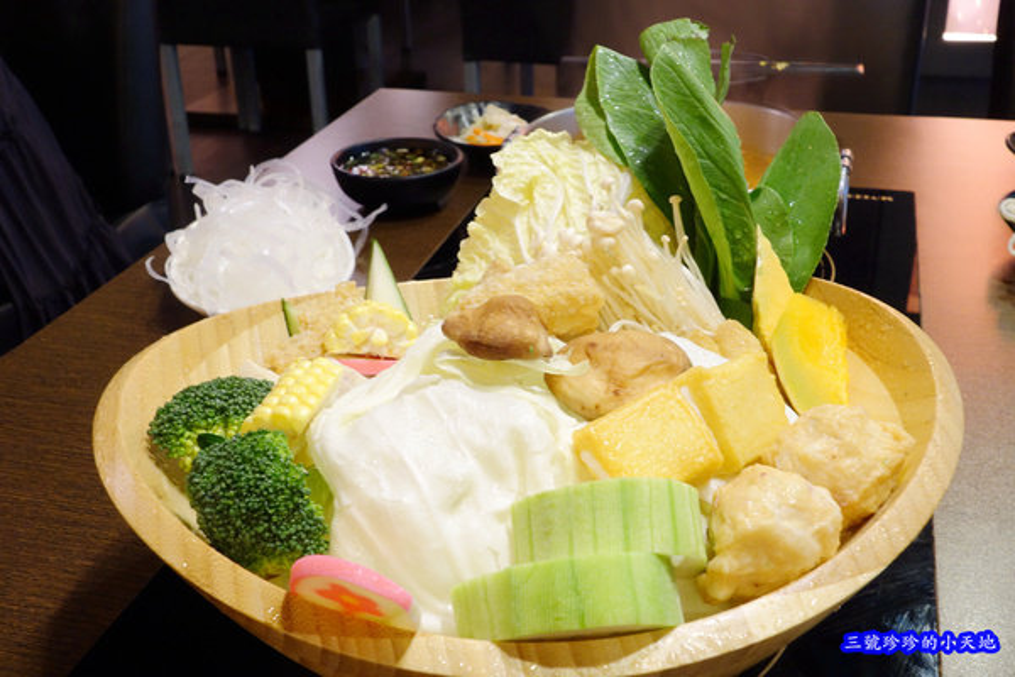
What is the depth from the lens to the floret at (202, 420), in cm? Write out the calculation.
Edges: (160, 463), (266, 379)
Actual size parallel to the image plane ≈ 4.9 cm
Size in pixels = sqrt((266 - 160)^2 + (463 - 379)^2) = 135 px
Focal length ≈ 1240 px
Depth = focal length * actual size / size in pixels = 1240 * 4.9 / 135 = 45.0 cm
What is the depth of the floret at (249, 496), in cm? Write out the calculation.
Edges: (225, 439), (284, 577)
Actual size parallel to the image plane ≈ 4.8 cm
Size in pixels = sqrt((284 - 225)^2 + (577 - 439)^2) = 150 px
Depth = focal length * actual size / size in pixels = 1240 * 4.8 / 150 = 39.7 cm
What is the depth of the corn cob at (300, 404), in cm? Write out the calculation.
Edges: (336, 360), (293, 453)
Actual size parallel to the image plane ≈ 3.8 cm
Size in pixels = sqrt((336 - 293)^2 + (453 - 360)^2) = 102 px
Depth = focal length * actual size / size in pixels = 1240 * 3.8 / 102 = 46.2 cm
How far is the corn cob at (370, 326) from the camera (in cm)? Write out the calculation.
Edges: (328, 329), (418, 333)
Actual size parallel to the image plane ≈ 3.7 cm
Size in pixels = sqrt((418 - 328)^2 + (333 - 329)^2) = 90 px
Depth = focal length * actual size / size in pixels = 1240 * 3.7 / 90 = 51.0 cm
